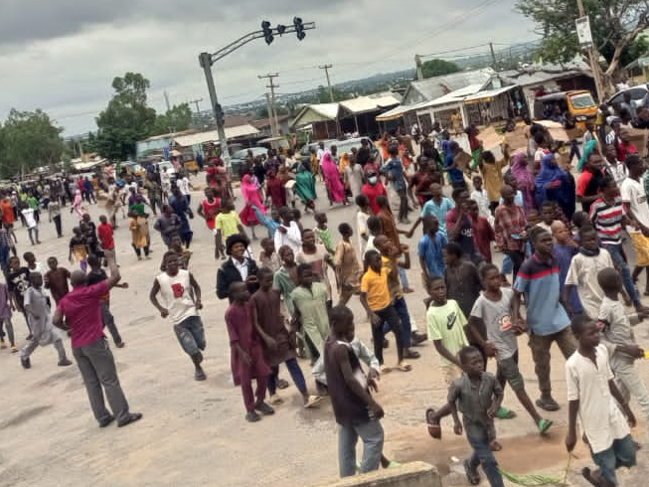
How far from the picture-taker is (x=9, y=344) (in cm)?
1602

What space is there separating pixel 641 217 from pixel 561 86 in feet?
113

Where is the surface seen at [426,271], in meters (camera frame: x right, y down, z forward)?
(1.10, 0.30, 9.12)

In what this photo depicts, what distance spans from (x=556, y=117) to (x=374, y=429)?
76.2 ft

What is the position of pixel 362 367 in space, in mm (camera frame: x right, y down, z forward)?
(294, 917, 6477)

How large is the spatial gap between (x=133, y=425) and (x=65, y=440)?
0.77 metres

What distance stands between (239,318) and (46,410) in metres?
4.00

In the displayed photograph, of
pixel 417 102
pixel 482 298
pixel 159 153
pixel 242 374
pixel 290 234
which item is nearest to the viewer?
pixel 482 298

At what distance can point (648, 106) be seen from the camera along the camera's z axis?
17027 mm

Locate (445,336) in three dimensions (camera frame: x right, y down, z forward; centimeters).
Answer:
(97, 74, 682)

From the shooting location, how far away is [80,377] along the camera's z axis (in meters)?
12.6

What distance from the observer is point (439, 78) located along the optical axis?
53590 millimetres

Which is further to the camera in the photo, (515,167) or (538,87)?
(538,87)

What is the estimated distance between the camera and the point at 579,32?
27.6m

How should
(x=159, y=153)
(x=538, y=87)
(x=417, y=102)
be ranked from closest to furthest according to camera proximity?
(x=538, y=87) < (x=417, y=102) < (x=159, y=153)

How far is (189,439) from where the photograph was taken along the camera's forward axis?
8.83 m

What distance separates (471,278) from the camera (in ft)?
25.1

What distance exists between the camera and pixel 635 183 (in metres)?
8.78

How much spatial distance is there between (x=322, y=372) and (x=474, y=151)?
8715mm

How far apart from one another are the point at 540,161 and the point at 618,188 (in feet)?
7.95

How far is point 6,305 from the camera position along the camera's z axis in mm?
15247

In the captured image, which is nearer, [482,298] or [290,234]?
[482,298]
